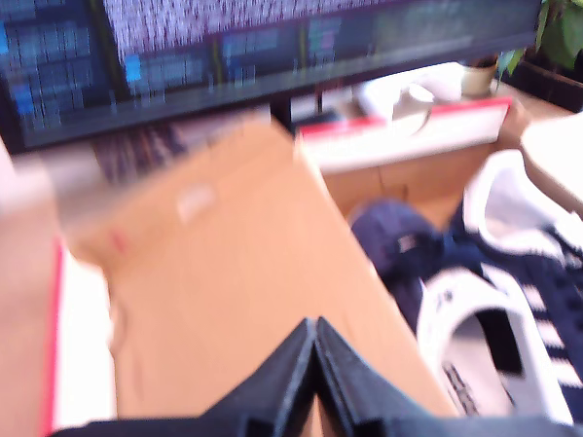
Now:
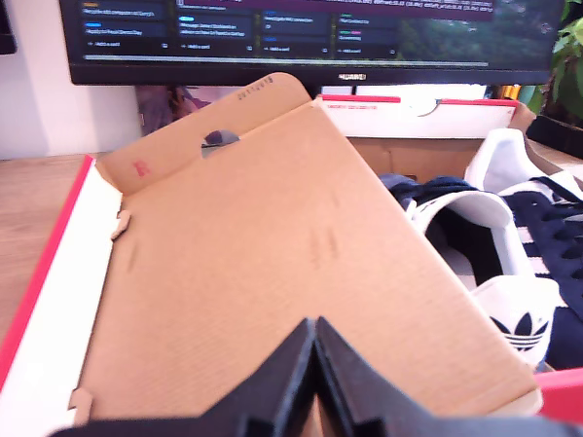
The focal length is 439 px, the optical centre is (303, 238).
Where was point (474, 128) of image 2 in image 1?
[467, 138]
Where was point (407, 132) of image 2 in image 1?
[396, 152]
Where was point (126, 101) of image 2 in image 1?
hidden
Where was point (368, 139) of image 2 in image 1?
[356, 165]
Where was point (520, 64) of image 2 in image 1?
[505, 31]
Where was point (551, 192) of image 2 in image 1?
[561, 250]
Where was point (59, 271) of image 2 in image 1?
hidden
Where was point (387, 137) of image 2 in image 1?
[376, 160]
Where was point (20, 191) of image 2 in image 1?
out of view
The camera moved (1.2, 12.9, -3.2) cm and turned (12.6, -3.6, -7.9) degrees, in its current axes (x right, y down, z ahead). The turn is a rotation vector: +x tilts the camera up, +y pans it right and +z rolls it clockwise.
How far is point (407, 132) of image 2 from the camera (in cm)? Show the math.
In image 1: (396, 152)
Lens distortion: small
Without the rotation = (396, 152) rotated by (-12.6, 3.6, 7.9) degrees = (428, 264)
Parallax in y = 264 - 132 = 132 px
Pixels from centre = 264 - 238 = 26 px
Depth = (focal length · move down - pixels from centre · move ahead) / parallax = (439 · 12.9 - 26 · (-3.2)) / 132 = (5663.1 - (-83.2)) / 132 = 5746.3 / 132 = 43.5 cm
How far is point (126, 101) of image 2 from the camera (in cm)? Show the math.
In image 1: hidden, so can't triangulate
Depth by eye ≈ 51.0 cm
